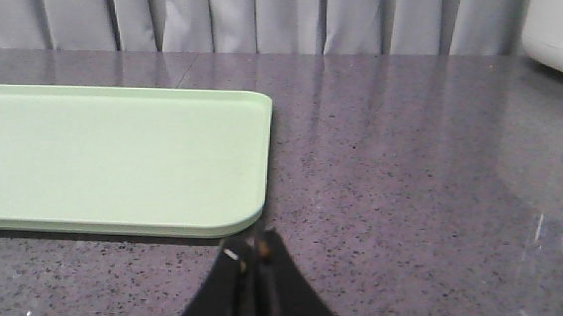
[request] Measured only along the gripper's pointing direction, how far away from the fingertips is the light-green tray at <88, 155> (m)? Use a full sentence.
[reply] Moving straight along its axis, the tool tip reaches the level of the light-green tray at <88, 155> after 0.268 m.
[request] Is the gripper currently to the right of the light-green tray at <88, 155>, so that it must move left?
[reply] yes
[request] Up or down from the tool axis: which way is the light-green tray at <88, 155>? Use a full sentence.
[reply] In the gripper frame, the vertical direction toward the light-green tray at <88, 155> is down.
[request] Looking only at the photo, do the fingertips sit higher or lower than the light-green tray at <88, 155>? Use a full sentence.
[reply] In the photo, the fingertips appear lower than the light-green tray at <88, 155>.
